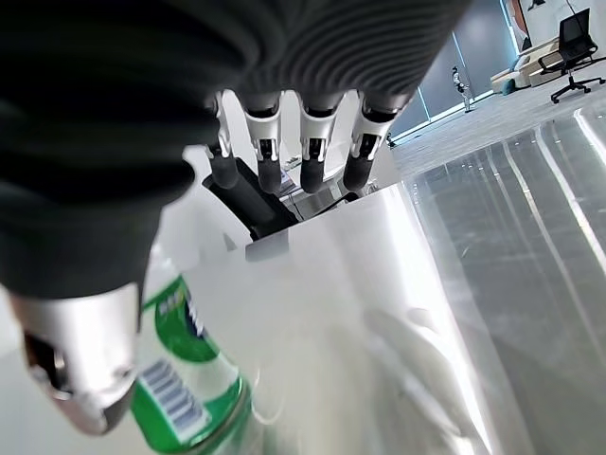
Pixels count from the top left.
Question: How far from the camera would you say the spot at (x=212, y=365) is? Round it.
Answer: 14 cm.

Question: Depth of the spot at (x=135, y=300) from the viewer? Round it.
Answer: 7 cm.

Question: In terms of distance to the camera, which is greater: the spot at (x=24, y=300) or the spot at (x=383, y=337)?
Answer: The spot at (x=383, y=337).

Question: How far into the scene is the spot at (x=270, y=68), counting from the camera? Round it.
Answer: 6 cm.

